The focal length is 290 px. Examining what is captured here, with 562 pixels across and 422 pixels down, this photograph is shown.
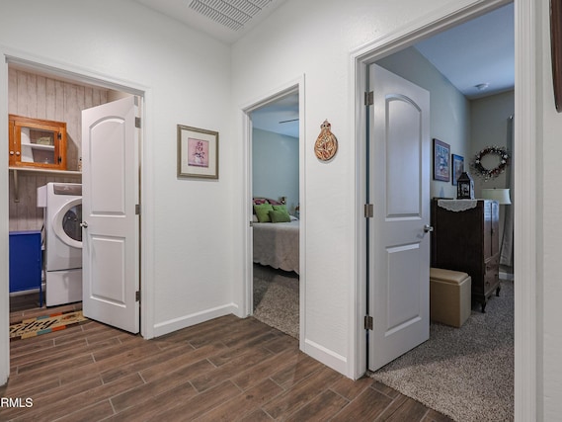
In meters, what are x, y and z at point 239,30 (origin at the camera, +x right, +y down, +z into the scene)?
(-0.39, -1.68, 2.69)

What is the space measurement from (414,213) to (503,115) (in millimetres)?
3395

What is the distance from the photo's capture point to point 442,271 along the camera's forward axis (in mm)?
2874

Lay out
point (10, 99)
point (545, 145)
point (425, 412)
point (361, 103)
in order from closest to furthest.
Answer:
point (545, 145), point (425, 412), point (361, 103), point (10, 99)

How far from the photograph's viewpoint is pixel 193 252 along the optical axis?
269cm

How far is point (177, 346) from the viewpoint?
7.49 feet

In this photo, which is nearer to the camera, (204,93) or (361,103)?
(361,103)

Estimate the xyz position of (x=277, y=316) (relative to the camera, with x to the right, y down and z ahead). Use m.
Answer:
(-0.04, 1.04, 2.85)

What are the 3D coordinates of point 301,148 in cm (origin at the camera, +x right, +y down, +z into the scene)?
(16, -48, 222)

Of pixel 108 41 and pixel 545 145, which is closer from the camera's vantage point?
pixel 545 145

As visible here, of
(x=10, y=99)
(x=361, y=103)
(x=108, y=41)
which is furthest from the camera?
(x=10, y=99)

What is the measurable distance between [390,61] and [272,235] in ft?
9.19

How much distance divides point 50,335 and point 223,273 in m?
1.52

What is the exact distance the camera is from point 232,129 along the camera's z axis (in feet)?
9.63

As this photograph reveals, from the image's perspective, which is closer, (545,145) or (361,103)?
(545,145)

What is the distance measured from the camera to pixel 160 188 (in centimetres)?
248

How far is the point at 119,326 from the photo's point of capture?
8.34 ft

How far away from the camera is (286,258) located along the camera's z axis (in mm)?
4220

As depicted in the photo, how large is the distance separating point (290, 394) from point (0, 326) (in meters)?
1.85

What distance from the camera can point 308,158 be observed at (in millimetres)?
2161

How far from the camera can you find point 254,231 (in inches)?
190

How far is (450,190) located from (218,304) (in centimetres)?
328

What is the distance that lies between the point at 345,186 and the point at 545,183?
3.21 feet
